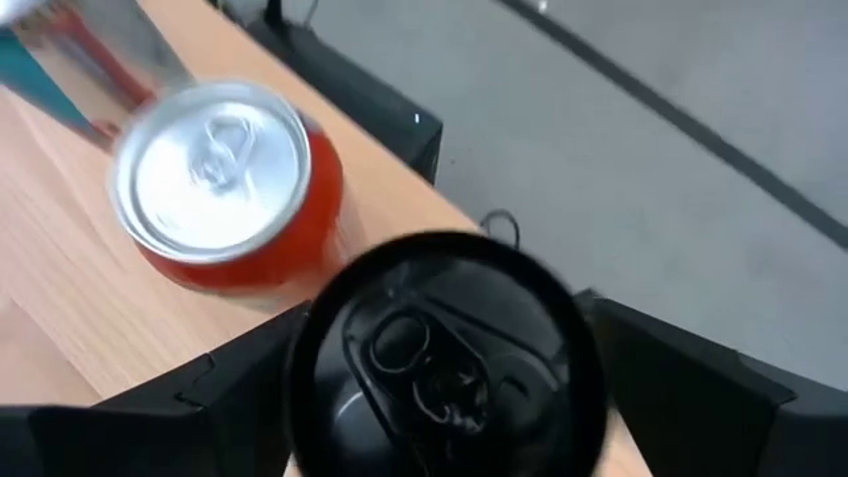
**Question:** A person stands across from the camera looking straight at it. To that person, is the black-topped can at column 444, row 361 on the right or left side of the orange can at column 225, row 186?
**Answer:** left

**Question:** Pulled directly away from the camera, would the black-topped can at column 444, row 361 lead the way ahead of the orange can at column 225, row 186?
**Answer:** no

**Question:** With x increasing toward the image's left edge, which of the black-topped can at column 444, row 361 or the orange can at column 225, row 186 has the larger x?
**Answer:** the orange can

